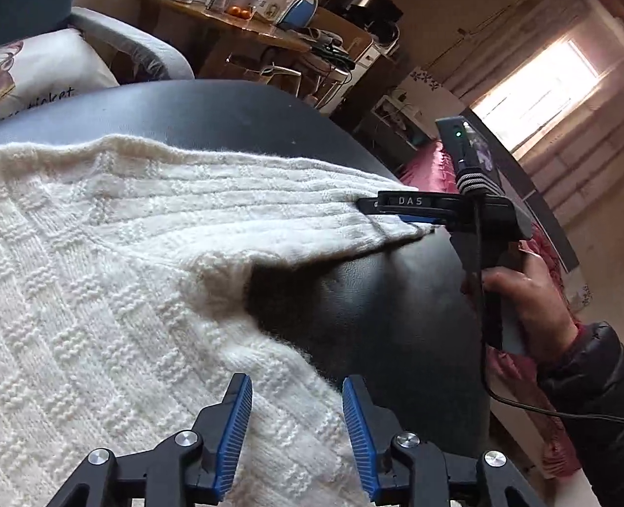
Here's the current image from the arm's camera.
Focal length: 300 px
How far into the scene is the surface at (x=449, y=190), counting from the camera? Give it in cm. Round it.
Approx. 97 centimetres.

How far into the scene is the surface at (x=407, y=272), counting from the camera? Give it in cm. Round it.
Approx. 31 centimetres.

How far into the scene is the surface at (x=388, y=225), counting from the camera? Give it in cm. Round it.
Approx. 33 centimetres.

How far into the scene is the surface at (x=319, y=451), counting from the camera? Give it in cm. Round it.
Approx. 12 centimetres.

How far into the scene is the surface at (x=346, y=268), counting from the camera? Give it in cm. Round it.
Approx. 24 centimetres.

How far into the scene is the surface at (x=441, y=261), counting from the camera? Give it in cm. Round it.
Approx. 39 centimetres.

